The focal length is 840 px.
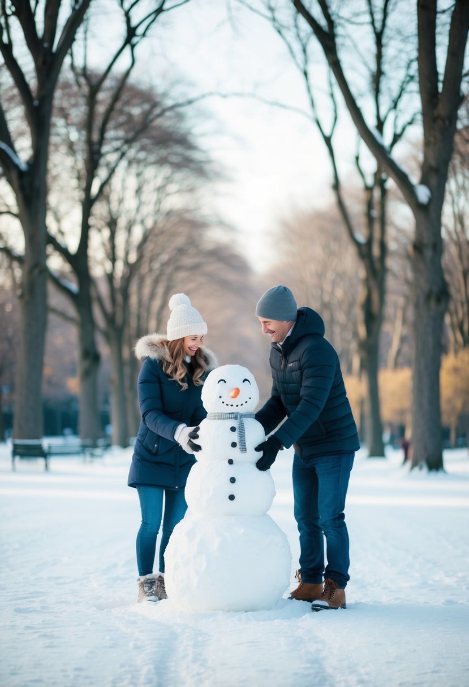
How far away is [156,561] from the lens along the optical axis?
770cm

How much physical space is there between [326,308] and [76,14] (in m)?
22.6

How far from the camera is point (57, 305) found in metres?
43.9

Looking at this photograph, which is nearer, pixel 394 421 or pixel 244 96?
pixel 244 96

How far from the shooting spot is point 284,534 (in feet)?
16.5

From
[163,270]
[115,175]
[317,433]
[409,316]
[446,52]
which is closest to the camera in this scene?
[317,433]

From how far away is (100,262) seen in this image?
92.1ft

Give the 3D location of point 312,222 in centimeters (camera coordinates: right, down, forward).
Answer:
(321, -500, 3491)

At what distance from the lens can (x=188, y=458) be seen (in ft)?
18.7

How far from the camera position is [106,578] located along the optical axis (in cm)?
656

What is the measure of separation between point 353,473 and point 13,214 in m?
9.21

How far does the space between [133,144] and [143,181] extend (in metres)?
4.60

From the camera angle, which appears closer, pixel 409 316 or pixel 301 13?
pixel 301 13

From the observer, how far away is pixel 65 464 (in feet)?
67.9

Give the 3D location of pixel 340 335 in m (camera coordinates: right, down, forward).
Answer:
(4.70, -0.36, 37.44)

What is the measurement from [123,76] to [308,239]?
54.9 feet

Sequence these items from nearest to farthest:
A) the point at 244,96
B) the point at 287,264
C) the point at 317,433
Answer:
the point at 317,433 → the point at 244,96 → the point at 287,264

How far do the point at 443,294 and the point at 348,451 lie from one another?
10626 millimetres

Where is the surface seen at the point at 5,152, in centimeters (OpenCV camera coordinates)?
(-445, -373, 1642)

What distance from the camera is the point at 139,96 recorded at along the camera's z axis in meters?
21.8

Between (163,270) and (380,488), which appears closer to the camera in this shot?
(380,488)

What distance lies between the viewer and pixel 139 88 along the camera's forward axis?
72.2 feet

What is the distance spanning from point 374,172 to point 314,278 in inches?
579
